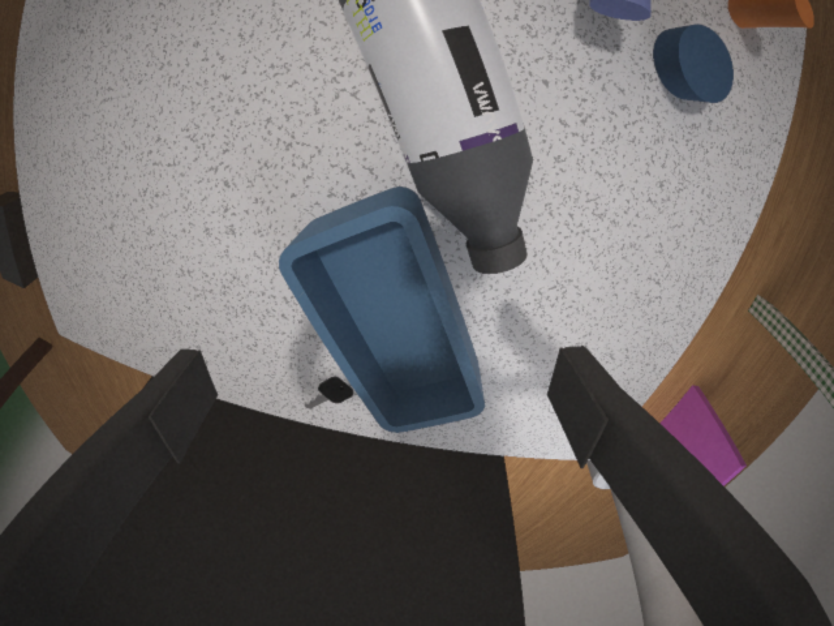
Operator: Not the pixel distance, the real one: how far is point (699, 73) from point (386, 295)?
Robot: ~236 millimeters
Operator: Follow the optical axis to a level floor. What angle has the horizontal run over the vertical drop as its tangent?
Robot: ~34°
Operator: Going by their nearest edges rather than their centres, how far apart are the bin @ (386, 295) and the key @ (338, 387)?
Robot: ~29 millimeters
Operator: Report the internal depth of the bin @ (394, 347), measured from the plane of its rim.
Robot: ~35 millimeters
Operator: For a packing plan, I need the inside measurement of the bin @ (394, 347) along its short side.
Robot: ~61 millimeters
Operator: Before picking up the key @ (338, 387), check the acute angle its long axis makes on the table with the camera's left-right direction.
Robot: ~37°
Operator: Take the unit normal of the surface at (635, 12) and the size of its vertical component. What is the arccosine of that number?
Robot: ~90°
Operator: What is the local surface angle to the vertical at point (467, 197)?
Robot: ~59°
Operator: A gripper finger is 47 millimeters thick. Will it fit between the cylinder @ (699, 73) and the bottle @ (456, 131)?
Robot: yes
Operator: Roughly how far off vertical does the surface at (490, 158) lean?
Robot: ~78°
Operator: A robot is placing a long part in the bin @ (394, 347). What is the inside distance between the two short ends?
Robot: ~136 millimeters
